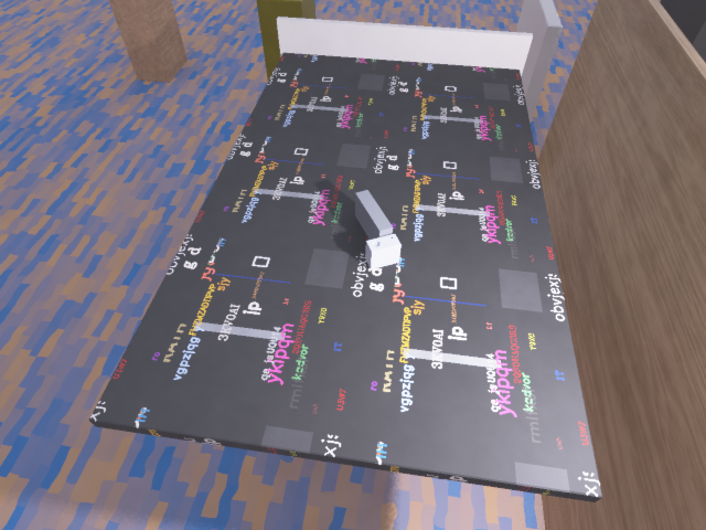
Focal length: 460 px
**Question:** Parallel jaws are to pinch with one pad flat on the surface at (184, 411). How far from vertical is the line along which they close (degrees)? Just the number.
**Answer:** 0

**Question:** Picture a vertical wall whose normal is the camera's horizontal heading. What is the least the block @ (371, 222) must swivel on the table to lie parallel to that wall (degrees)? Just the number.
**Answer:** 67

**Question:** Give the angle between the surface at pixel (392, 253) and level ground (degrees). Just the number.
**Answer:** 89

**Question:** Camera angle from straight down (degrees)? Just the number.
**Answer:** 41

